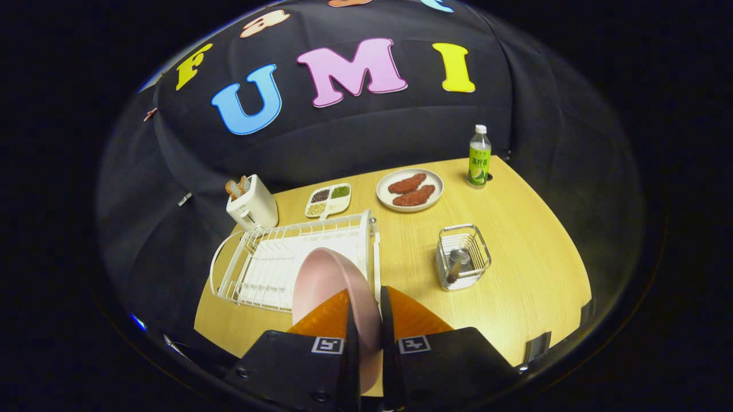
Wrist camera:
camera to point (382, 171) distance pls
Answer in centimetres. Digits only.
69.5
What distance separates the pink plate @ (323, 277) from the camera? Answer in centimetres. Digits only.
20.5
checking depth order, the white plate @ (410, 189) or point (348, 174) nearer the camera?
white plate @ (410, 189)
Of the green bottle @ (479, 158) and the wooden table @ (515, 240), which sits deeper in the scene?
green bottle
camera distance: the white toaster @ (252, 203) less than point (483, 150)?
No
